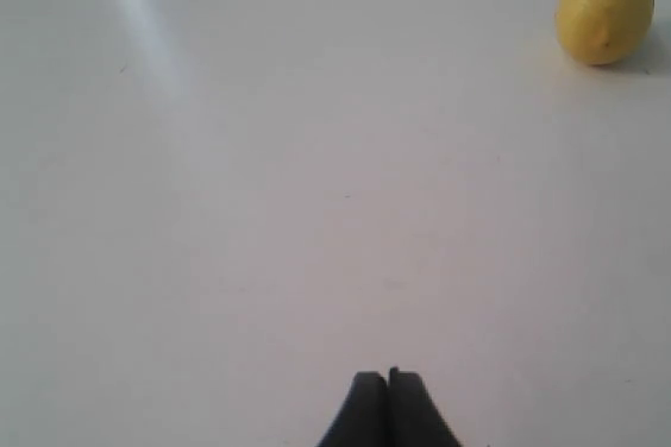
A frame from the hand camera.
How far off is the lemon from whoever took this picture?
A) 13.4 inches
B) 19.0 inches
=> A) 13.4 inches
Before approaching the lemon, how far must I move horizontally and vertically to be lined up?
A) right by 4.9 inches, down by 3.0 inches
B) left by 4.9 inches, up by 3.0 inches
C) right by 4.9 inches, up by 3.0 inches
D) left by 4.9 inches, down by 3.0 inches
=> C) right by 4.9 inches, up by 3.0 inches
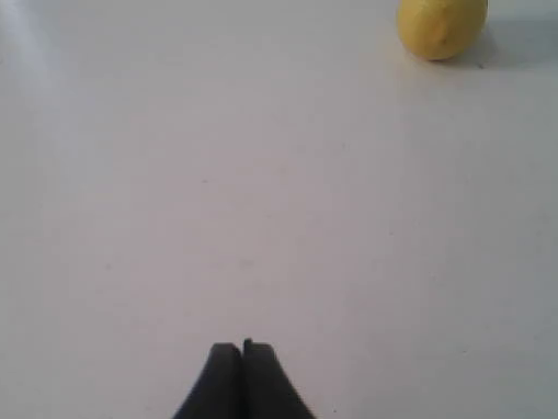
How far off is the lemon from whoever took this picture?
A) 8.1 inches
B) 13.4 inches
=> B) 13.4 inches
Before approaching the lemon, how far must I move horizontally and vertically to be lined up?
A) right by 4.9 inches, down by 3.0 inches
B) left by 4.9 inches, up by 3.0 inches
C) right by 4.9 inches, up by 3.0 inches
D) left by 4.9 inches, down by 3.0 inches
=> C) right by 4.9 inches, up by 3.0 inches
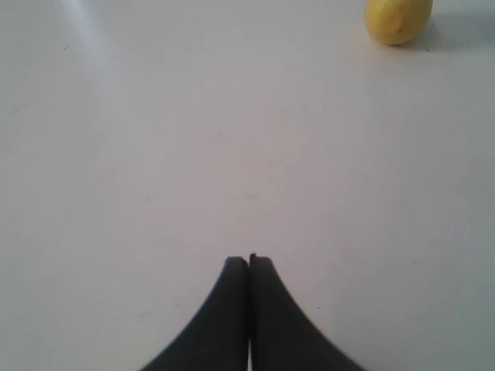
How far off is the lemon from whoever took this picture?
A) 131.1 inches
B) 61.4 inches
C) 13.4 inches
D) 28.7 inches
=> C) 13.4 inches
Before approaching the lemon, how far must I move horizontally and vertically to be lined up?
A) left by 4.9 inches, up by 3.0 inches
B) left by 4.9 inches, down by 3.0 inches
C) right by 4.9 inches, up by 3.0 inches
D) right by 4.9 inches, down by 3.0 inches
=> C) right by 4.9 inches, up by 3.0 inches
